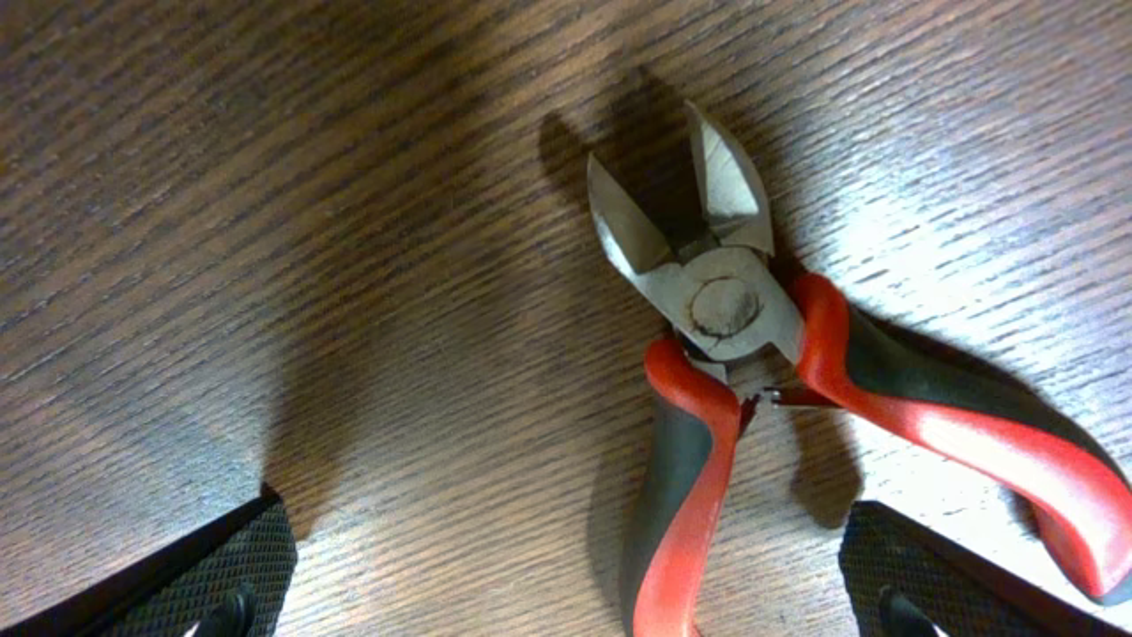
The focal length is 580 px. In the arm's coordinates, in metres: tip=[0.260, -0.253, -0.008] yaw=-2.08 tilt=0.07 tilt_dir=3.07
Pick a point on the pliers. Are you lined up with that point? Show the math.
Pliers: pixel (964, 414)
Spot straight below the gripper: (559, 515)
Error right in the image ≈ 0.052 m
Error up in the image ≈ 0.030 m
Image right, in the arm's axes = (cos(yaw), sin(yaw)) = (cos(-2.08), sin(-2.08)) = (-0.487, -0.873)
Image up, in the arm's axes = (-sin(yaw), cos(yaw)) = (0.873, -0.487)
Move = error right × image right + error up × image up = 0.052 × (-0.487, -0.873) + 0.030 × (0.873, -0.487) = (0.001, -0.060) m
Target = tip + move = (0.260, -0.253) + (0.001, -0.060) = (0.261, -0.313) m
Length of the move = √(0.001² + (-0.060)²) = 0.060 m
Lined up (within 0.02 m)? 0.060 ≥ 0.02, so no
